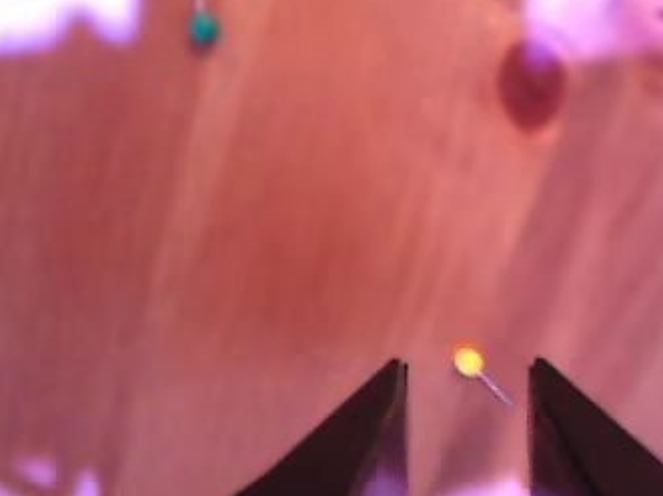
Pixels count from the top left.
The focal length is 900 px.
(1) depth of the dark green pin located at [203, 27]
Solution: 12.5 cm
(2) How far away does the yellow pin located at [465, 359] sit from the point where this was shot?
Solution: 14.4 cm
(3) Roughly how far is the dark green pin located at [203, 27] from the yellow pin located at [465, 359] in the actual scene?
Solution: 6.4 cm
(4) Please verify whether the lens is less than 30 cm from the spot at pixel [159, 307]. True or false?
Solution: true
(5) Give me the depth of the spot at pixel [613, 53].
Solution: 13.1 cm
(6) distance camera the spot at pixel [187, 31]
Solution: 12.6 cm
